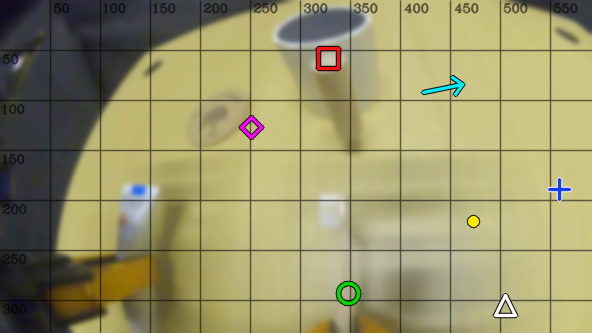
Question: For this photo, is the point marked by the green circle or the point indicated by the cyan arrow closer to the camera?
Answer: point marked by the green circle

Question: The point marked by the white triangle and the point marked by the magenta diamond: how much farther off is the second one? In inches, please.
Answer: 6

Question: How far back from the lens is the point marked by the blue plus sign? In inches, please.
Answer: 5

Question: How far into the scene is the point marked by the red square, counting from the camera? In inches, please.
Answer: 6

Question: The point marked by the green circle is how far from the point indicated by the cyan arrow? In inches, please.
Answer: 10

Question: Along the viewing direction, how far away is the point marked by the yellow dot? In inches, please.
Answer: 6

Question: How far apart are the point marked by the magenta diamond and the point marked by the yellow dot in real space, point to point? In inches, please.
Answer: 9

